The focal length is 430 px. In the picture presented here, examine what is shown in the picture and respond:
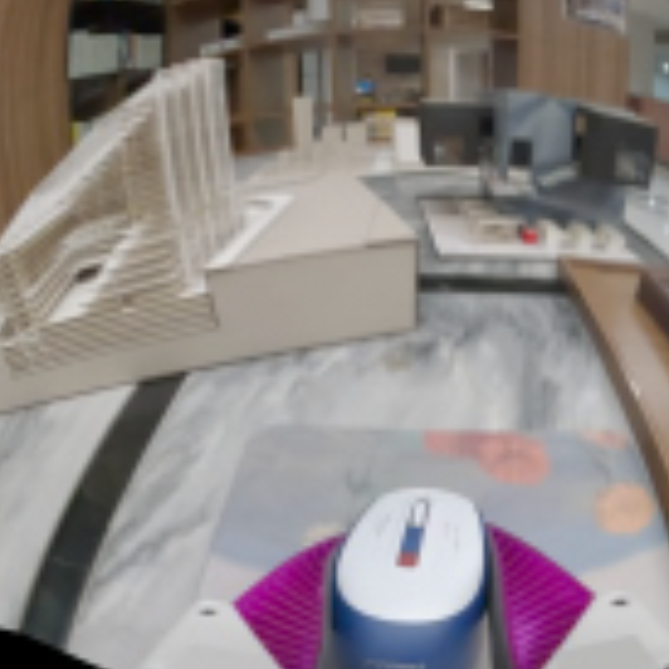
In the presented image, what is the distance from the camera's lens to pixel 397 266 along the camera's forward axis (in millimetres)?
336

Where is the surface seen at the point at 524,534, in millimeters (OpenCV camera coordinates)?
(98, 105, 190)

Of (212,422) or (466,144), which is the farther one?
(466,144)

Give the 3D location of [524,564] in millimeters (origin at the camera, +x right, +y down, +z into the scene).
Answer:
(58, 73, 111)

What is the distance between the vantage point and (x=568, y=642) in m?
0.066

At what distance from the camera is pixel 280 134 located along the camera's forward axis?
3.001m

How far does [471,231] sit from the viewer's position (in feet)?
1.781

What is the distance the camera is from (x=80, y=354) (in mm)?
328

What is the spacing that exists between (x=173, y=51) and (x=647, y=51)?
20.396 feet

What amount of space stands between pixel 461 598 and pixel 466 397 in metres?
0.198

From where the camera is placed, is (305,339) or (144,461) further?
(305,339)

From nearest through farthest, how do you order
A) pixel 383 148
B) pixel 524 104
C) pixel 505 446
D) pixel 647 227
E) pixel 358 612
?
pixel 358 612
pixel 505 446
pixel 524 104
pixel 647 227
pixel 383 148

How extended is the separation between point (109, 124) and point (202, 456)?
26.2 cm

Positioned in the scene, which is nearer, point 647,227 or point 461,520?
point 461,520

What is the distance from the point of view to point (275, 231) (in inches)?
14.61

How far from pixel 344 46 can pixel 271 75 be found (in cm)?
55.2

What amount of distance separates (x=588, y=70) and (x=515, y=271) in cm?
239.1

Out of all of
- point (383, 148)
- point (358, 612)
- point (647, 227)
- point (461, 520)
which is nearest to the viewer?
point (358, 612)

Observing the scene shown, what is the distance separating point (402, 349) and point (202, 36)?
3375 mm

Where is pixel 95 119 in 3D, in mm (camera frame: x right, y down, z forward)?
(-1259, -1098, 1682)

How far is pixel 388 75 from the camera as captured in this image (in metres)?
5.424

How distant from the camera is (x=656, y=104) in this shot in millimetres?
4034

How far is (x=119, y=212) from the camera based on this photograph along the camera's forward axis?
0.384 metres
